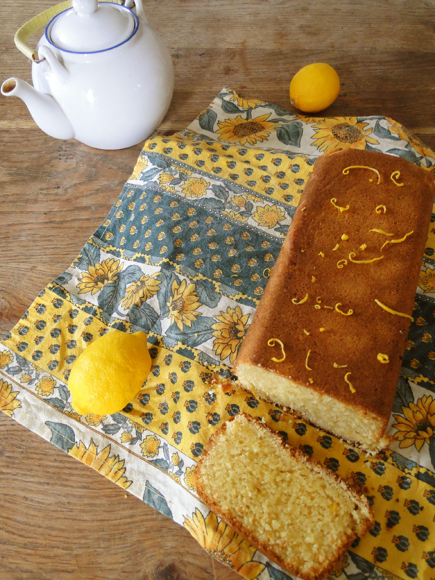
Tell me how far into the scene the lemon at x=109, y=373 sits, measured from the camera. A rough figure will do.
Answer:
Roughly 42 cm.
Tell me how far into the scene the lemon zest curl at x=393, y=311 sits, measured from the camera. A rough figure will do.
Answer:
Roughly 41 cm.
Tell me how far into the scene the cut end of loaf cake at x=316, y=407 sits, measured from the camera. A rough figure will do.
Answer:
Roughly 42 cm.
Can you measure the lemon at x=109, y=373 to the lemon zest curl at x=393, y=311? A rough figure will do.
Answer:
The distance is about 21 cm.
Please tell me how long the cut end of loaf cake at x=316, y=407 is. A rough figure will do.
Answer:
Roughly 12 cm at its longest.
